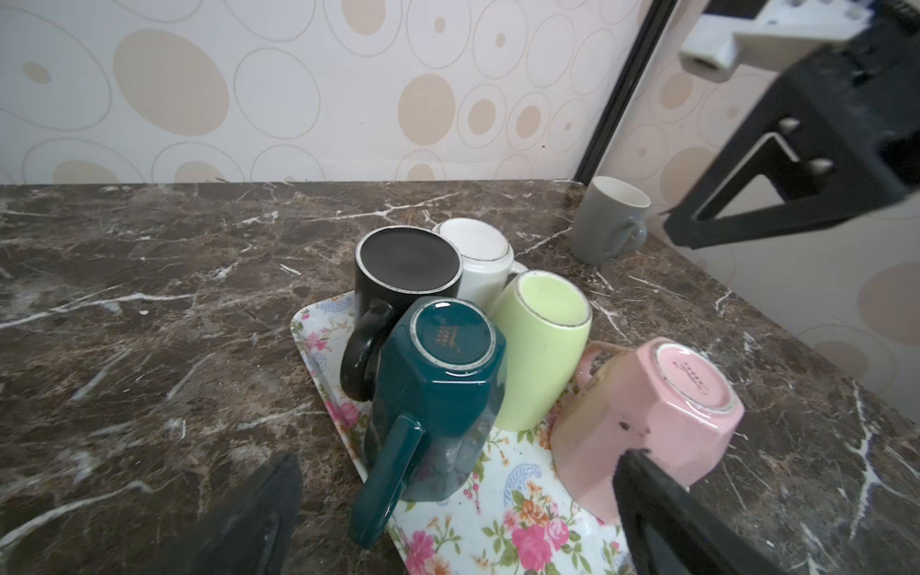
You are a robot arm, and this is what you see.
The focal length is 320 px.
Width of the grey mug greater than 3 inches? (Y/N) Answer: Y
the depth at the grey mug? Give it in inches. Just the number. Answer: 17.0
